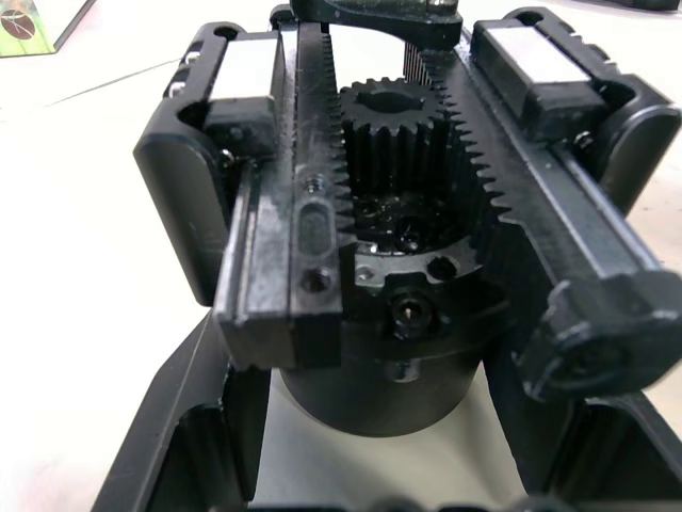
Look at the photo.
Compute the depth of the spot at pixel x=493, y=422 in camera coordinates. No need to be exact. 9 centimetres.
How far away does the spot at pixel x=362, y=173 sit from the point where this was shot? No need to be exact. 7 centimetres.
Less than 10 centimetres between the lens and the spot at pixel x=628, y=139? True or false? True.
The spot at pixel x=362, y=173 is how far from the spot at pixel x=475, y=350? No need to be exact. 3 centimetres.
Straight-line distance, the spot at pixel x=382, y=110 to the spot at pixel x=493, y=422? No need to be exact. 7 centimetres.
distance from camera to the spot at pixel x=382, y=110? No need to be exact. 7 centimetres.
